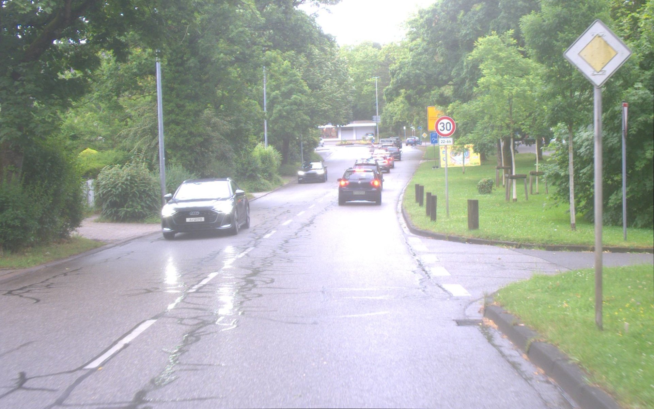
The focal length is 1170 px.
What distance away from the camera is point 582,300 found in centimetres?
1238

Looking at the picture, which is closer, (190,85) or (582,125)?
(582,125)

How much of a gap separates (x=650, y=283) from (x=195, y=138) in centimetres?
3265

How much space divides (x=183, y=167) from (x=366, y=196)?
740cm

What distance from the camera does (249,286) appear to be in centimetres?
1592

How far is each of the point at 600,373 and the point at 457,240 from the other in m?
18.8

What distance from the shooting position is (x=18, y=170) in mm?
23325

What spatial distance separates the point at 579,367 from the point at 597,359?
0.15 m

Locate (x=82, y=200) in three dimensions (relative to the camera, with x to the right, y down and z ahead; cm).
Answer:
(-569, -1, 2738)

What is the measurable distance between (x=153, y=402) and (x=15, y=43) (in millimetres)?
17165

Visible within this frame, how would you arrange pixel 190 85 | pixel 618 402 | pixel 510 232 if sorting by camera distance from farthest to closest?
pixel 190 85
pixel 510 232
pixel 618 402

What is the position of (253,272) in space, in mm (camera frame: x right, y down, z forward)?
(-1099, 1098, 18009)

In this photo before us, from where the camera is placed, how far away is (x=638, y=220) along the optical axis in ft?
102

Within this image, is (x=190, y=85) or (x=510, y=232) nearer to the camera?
(x=510, y=232)

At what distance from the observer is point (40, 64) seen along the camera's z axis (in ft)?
77.2

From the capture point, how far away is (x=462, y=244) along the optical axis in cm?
2494

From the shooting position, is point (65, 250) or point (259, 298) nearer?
point (259, 298)

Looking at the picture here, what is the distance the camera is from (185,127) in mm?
45046

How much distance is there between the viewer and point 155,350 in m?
10.2

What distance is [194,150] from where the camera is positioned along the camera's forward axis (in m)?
45.5

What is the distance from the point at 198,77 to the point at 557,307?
34.8 metres

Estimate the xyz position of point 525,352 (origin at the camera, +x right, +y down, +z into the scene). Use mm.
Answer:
(1716, 1295, 9994)

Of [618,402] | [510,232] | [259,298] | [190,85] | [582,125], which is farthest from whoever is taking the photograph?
[190,85]
